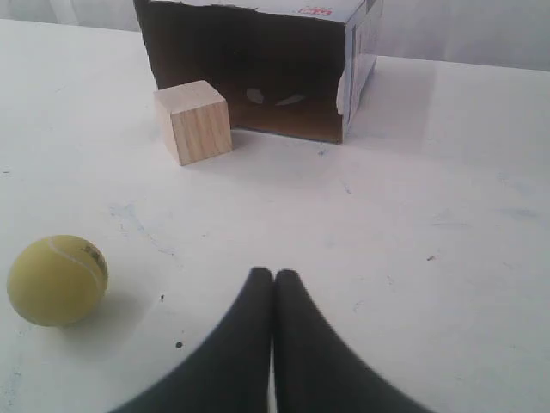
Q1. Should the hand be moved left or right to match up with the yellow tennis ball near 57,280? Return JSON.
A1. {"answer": "left"}

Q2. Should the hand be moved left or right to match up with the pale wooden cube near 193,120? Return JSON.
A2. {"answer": "left"}

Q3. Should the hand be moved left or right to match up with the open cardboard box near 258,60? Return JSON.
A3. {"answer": "left"}

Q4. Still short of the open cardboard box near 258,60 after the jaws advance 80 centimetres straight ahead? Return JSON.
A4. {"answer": false}

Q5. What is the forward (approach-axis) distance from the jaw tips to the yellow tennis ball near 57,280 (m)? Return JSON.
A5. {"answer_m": 0.124}

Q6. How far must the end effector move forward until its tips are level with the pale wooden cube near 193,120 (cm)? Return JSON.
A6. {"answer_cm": 32.0}

